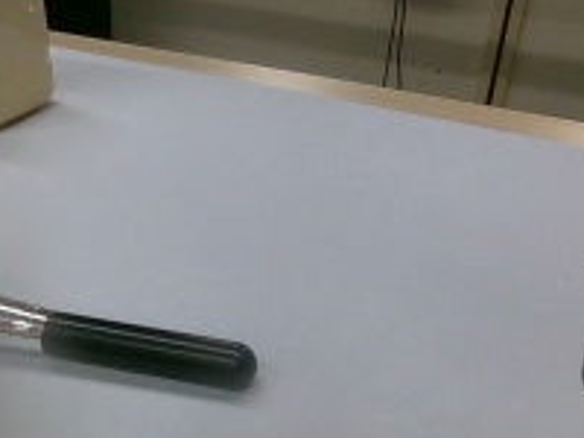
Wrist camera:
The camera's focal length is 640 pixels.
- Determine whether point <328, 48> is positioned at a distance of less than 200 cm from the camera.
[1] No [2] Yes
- [2]
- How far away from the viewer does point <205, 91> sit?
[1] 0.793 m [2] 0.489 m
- [2]
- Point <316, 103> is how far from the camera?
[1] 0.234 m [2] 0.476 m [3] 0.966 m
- [2]
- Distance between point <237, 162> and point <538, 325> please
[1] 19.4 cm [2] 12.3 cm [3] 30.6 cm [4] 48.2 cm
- [1]
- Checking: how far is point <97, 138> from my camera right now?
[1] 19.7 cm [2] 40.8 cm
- [2]
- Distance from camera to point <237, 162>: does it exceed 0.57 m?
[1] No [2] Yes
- [1]
